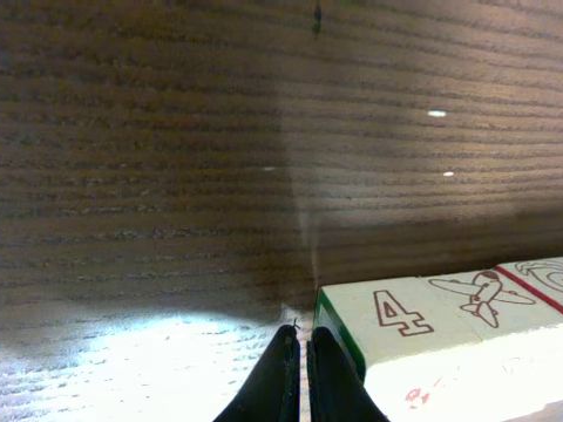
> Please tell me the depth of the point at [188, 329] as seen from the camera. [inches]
3.7 in.
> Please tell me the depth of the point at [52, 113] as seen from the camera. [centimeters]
6.8 cm.
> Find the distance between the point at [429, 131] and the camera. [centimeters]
9.4 cm.
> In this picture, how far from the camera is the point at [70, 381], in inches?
3.5 in.
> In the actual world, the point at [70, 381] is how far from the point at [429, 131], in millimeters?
104 mm.
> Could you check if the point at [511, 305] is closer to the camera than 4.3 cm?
No.
